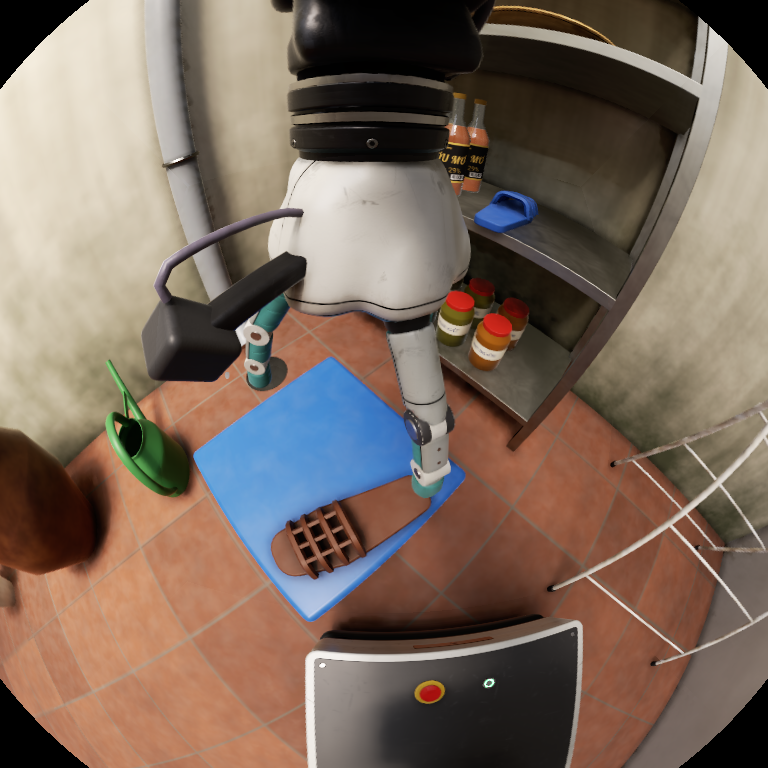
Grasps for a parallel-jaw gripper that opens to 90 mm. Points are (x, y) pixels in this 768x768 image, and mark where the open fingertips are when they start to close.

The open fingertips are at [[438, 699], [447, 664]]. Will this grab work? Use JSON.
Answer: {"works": false, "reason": "slips"}

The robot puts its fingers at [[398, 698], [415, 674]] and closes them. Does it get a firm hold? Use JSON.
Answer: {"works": false, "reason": "misses"}

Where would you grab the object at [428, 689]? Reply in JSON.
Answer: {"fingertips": [[412, 699], [447, 685]]}

